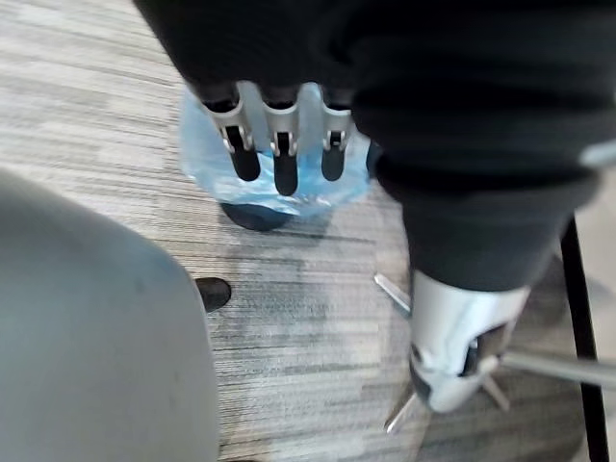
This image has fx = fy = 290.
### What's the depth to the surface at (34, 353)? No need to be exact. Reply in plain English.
Measured from the camera, the surface at (34, 353) is 3 in away.

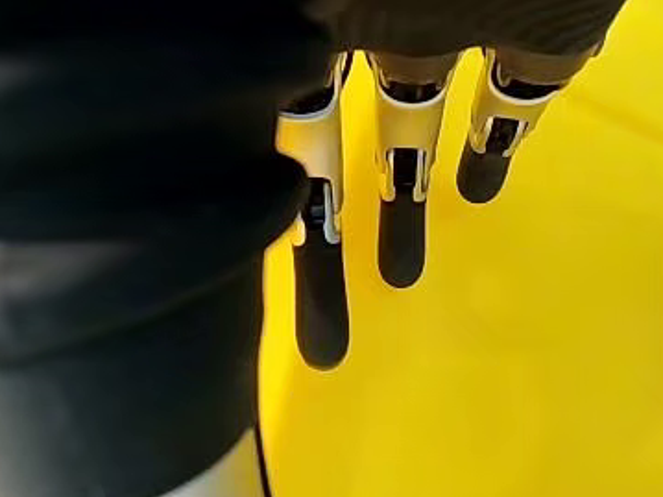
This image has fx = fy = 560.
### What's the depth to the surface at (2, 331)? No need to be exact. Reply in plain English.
Measured from the camera, the surface at (2, 331) is 2 in away.

